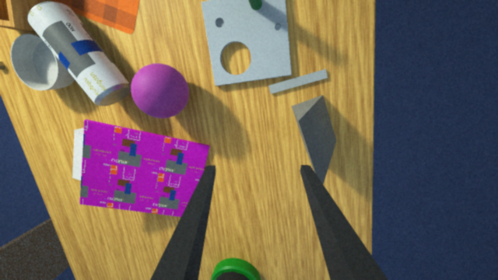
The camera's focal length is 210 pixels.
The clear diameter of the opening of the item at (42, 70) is 2.9 inches.
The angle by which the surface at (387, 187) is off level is 0°.
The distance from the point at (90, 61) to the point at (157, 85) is 4.3 inches.
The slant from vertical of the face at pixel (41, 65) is 90°.
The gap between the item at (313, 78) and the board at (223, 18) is 0.2 inches.
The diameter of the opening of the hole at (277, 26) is 0.3 inches.
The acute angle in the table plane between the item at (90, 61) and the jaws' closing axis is 54°.
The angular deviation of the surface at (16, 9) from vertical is 0°.
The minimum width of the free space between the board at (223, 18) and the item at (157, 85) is 1.4 inches.
